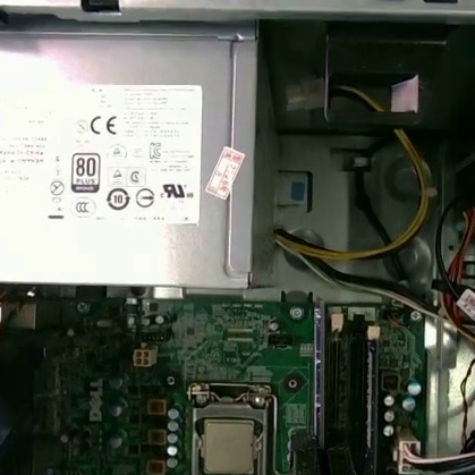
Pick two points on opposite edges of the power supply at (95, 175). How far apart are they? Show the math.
Actual size ≈ 7.7 cm
Opposite edges: (95, 32), (95, 283)
Size in pixels = 283 - 32 = 251 px
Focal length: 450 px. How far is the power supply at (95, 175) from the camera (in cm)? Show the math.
Distance = focal length · actual size / size in pixels = 450 · 7.7 / 251 = 13.8 cm
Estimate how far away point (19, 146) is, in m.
0.136
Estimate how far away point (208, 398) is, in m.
0.270
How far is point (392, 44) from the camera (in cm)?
13.5
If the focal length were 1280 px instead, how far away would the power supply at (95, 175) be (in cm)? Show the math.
Distance = focal length · actual size / size in pixels = 1280 · 7.7 / 251 = 39.3 cm
